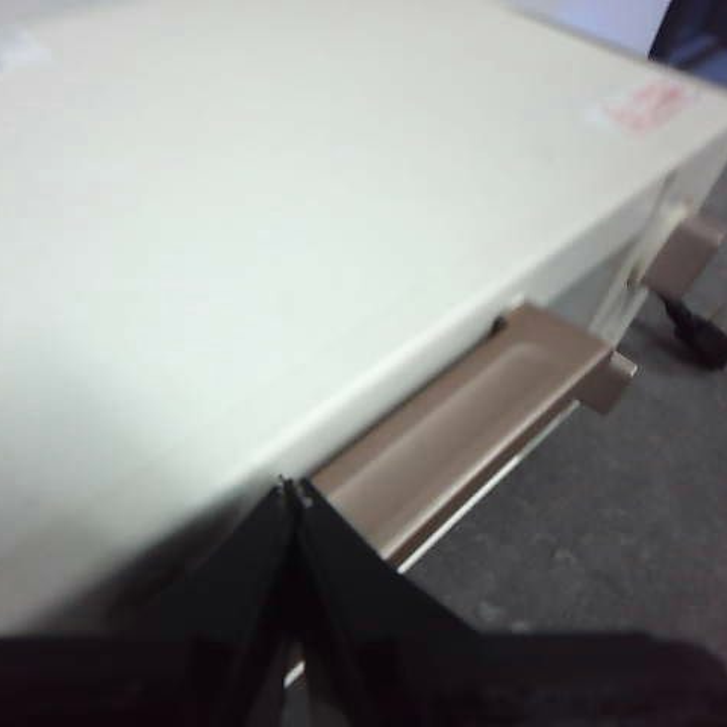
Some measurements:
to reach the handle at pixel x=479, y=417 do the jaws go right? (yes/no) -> Yes.
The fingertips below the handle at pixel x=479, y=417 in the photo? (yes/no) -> Yes.
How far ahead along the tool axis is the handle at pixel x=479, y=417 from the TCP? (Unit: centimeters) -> About 4.3 cm.
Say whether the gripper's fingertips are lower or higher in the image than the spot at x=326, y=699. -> Higher.
